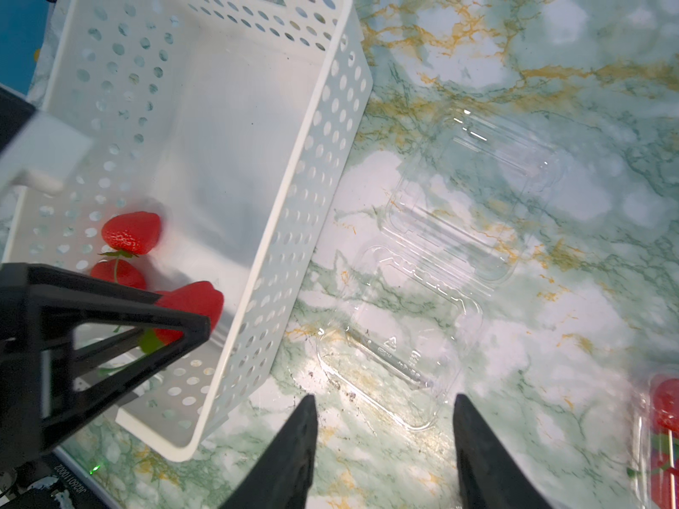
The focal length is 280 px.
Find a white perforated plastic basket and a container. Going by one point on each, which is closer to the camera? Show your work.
White perforated plastic basket: at (218, 96), depth ≈ 27.4 cm
Container: at (402, 333), depth ≈ 23.7 cm
Comparison: 23.7 < 27.4
Closer to the camera: container
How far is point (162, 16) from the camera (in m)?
0.26
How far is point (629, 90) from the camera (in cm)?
20.2
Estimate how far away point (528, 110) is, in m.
0.22
